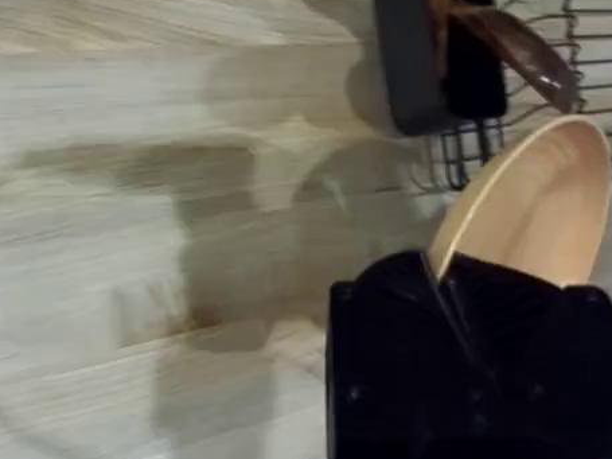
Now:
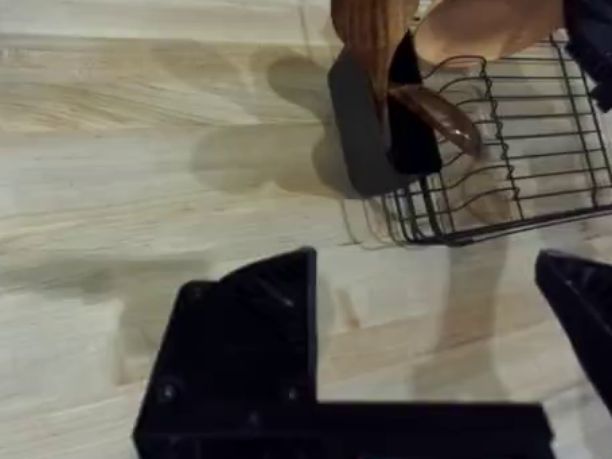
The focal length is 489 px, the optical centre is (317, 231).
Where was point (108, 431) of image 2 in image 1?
[111, 394]
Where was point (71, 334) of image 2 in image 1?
[71, 291]
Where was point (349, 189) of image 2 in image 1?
[388, 125]
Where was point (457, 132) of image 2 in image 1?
[544, 78]
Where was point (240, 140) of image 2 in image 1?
[261, 65]
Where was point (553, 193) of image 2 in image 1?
out of view
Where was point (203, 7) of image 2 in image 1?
out of view
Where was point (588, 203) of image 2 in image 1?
out of view
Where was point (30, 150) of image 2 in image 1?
[11, 76]
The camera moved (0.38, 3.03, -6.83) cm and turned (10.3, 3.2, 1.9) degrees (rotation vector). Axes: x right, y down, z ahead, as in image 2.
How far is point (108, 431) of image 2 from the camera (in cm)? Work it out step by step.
Match in image 1: (111, 394)
Lens distortion: small
Corrected for the turn = (111, 394) rotated by (-10.3, -3.2, -1.9) degrees = (66, 514)
Disparity in y = 514 - 431 = 83 px
Pixels from centre = 514 - 231 = 283 px
Depth = (focal length × move down - pixels from centre × move ahead) / disparity = (489 × 3.03 - 283 × (-6.83)) / 83 = (1481.67 - (-1932.89)) / 83 = 3414.56 / 83 = 41.1 cm
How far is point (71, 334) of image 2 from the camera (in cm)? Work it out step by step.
Match in image 1: (71, 291)
Lens distortion: small
Corrected for the turn = (71, 291) rotated by (-10.3, -3.2, -1.9) degrees = (28, 396)
Disparity in y = 396 - 334 = 62 px
Pixels from centre = 396 - 231 = 165 px
Depth = (focal length × move down - pixels from centre × move ahead) / disparity = (489 × 3.03 - 165 × (-6.83)) / 62 = (1481.67 - (-1126.95)) / 62 = 2608.62 / 62 = 42.1 cm
